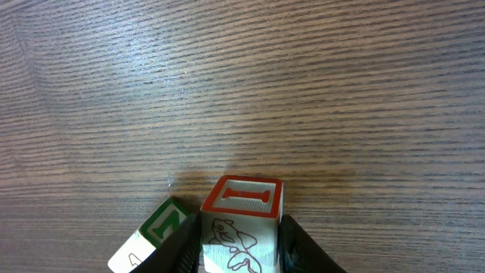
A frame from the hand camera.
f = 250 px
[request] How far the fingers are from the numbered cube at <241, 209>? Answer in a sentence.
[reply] The separation between the fingertips and the numbered cube at <241, 209> measures 0.3in.
